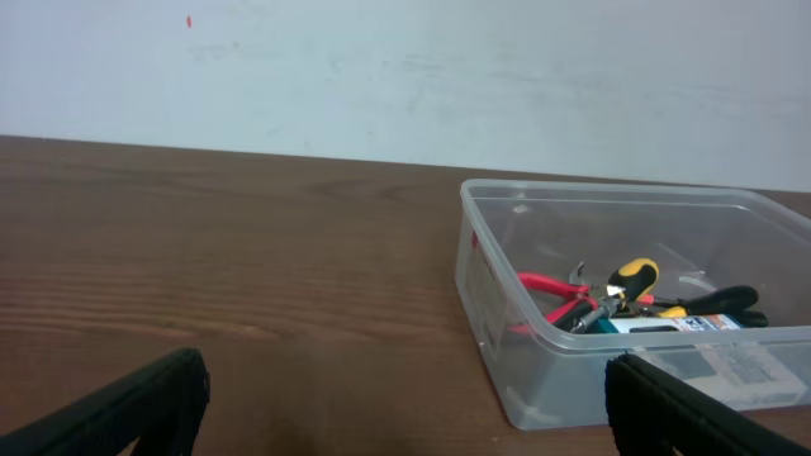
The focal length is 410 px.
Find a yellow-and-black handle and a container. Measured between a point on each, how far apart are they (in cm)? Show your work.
Yellow-and-black handle: pixel (635, 276), depth ≈ 35.5 cm
Container: pixel (722, 238), depth ≈ 42.5 cm
Difference across the image ≈ 13.4 cm
Depth difference = 42.5 - 35.5 = 7.0 cm
Distance = √(difference across the image² + depth difference²) = √(13.4² + 7.0²) = 15.1 cm
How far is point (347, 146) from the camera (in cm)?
60.3
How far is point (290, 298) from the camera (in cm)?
34.8
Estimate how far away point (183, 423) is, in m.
0.09
